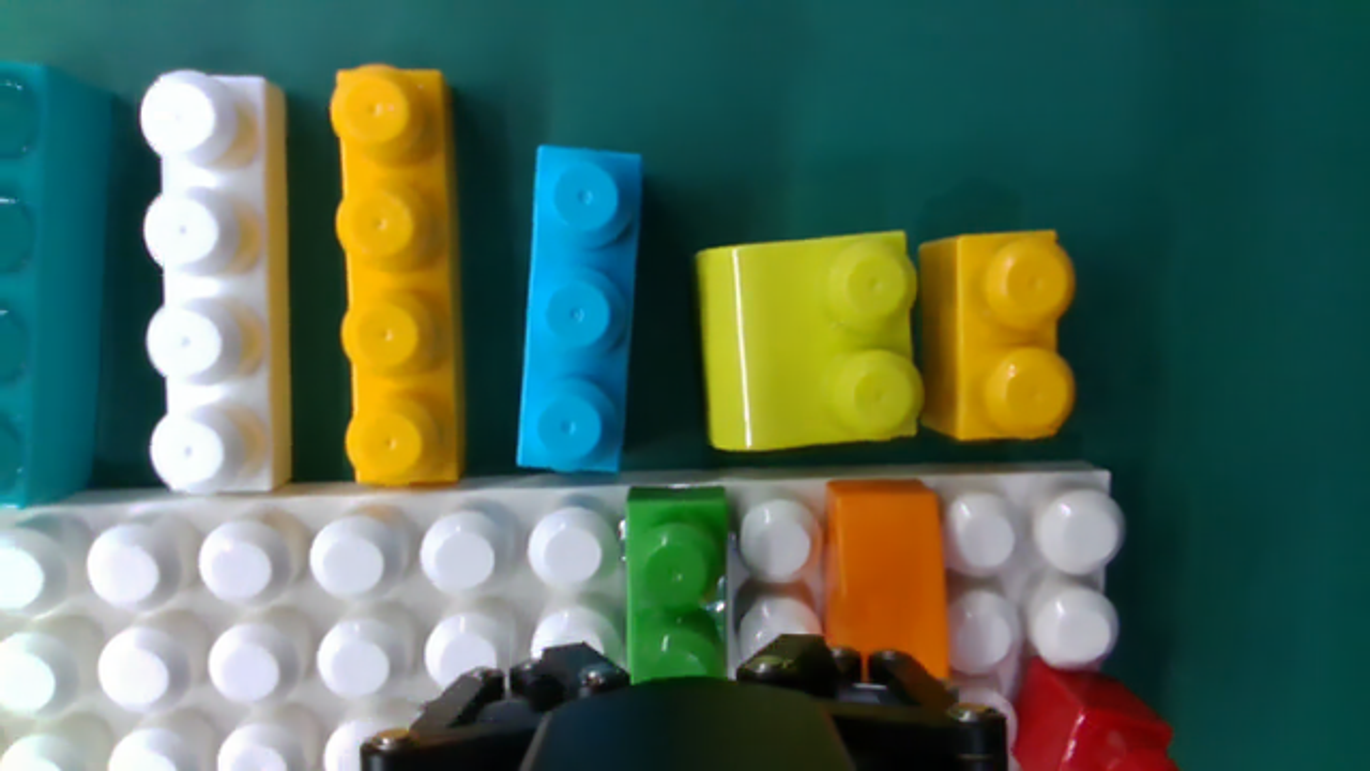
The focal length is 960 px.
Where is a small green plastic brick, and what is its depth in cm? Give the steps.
Position in the image: (675, 579)
Opposite edges: (628, 583), (718, 583)
Size in the image = 718 - 628 = 90 px
Physical size ≈ 2.7 cm
Distance = focal length · physical size / size in the image = 960 · 2.7 / 90 = 28.8 cm
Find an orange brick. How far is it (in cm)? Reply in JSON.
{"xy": [887, 587], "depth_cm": 29.3}
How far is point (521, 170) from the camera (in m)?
0.33
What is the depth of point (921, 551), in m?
0.29
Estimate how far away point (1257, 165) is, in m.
0.34
